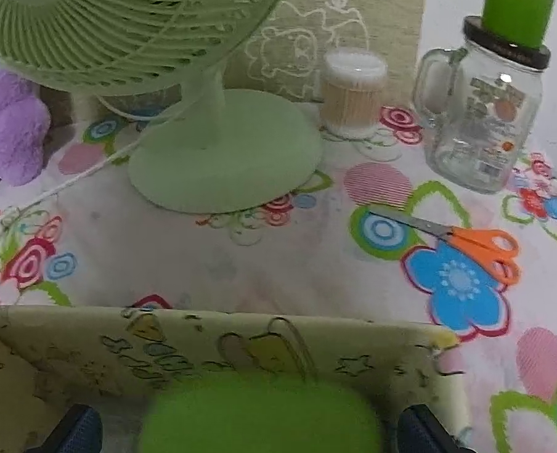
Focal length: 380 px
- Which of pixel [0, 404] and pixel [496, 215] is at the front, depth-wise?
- Comparing how far pixel [0, 404] and pixel [496, 215] are from the camera, the nearer is pixel [0, 404].
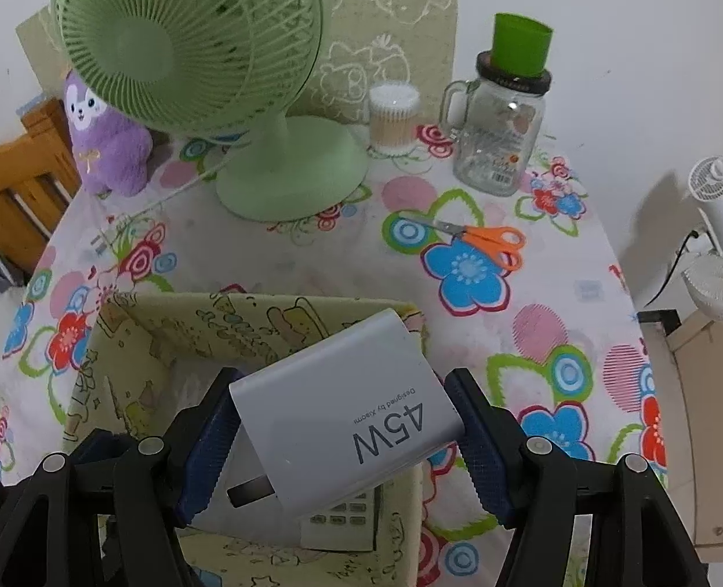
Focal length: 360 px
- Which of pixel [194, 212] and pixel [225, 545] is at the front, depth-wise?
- Comparing how far pixel [194, 212] and pixel [225, 545] are from the camera, the nearer is pixel [225, 545].
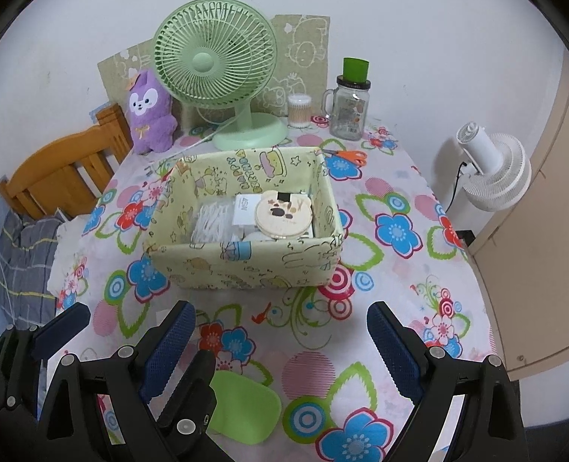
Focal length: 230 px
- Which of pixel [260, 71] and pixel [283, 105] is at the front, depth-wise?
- Comparing how far pixel [260, 71] and pixel [283, 105] are from the camera, the nearer is pixel [260, 71].
